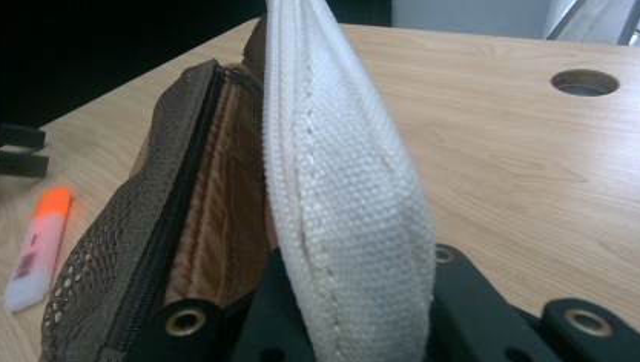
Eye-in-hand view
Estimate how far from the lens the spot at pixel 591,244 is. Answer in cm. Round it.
19 centimeters
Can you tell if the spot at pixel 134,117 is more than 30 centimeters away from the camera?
yes
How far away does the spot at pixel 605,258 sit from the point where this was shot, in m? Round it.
0.18 meters
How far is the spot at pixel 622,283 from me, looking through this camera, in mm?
168 millimeters
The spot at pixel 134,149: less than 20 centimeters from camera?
no
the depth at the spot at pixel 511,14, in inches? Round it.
59 inches
